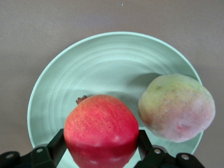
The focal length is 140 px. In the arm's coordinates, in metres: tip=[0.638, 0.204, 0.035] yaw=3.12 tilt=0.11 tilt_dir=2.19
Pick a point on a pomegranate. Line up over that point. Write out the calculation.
Pomegranate: at (102, 128)
Going straight down, the gripper lands at: (104, 133)
Error right in the picture ≈ -0.001 m
Error up in the picture ≈ 0.029 m
Picture right, in the arm's axes = (cos(yaw), sin(yaw)) = (cos(3.12), sin(3.12)) = (-1.000, 0.022)
Picture up, in the arm's axes = (-sin(yaw), cos(yaw)) = (-0.022, -1.000)
Move = error right × picture right + error up × picture up = -0.001 × (-1.000, 0.022) + 0.029 × (-0.022, -1.000) = (0.000, -0.029) m
Goal = tip + move = (0.638, 0.204) + (0.000, -0.029) = (0.638, 0.175) m
Length of the move = √(0.000² + (-0.029)²) = 0.029 m
Lined up already (within 0.02 m)? 0.029 ≥ 0.02, so no
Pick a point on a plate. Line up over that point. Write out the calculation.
Plate: at (105, 59)
Going straight down, the gripper lands at: (104, 133)
Error right in the picture ≈ 0.005 m
Error up in the picture ≈ 0.087 m
Picture right, in the arm's axes = (cos(yaw), sin(yaw)) = (cos(3.12), sin(3.12)) = (-1.000, 0.022)
Picture up, in the arm's axes = (-sin(yaw), cos(yaw)) = (-0.022, -1.000)
Move = error right × picture right + error up × picture up = 0.005 × (-1.000, 0.022) + 0.087 × (-0.022, -1.000) = (-0.007, -0.087) m
Goal = tip + move = (0.638, 0.204) + (-0.007, -0.087) = (0.631, 0.117) m
Length of the move = √((-0.007)² + (-0.087)²) = 0.087 m
Lined up already (within 0.02 m)? 0.087 ≥ 0.02, so no
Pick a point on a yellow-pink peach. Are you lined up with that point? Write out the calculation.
Yellow-pink peach: at (176, 106)
Going straight down, the gripper lands at: (104, 133)
Error right in the picture ≈ 0.072 m
Error up in the picture ≈ 0.043 m
Picture right, in the arm's axes = (cos(yaw), sin(yaw)) = (cos(3.12), sin(3.12)) = (-1.000, 0.022)
Picture up, in the arm's axes = (-sin(yaw), cos(yaw)) = (-0.022, -1.000)
Move = error right × picture right + error up × picture up = 0.072 × (-1.000, 0.022) + 0.043 × (-0.022, -1.000) = (-0.073, -0.041) m
Goal = tip + move = (0.638, 0.204) + (-0.073, -0.041) = (0.565, 0.163) m
Length of the move = √((-0.073)² + (-0.041)²) = 0.084 m
Lined up (within 0.02 m)? 0.084 ≥ 0.02, so no
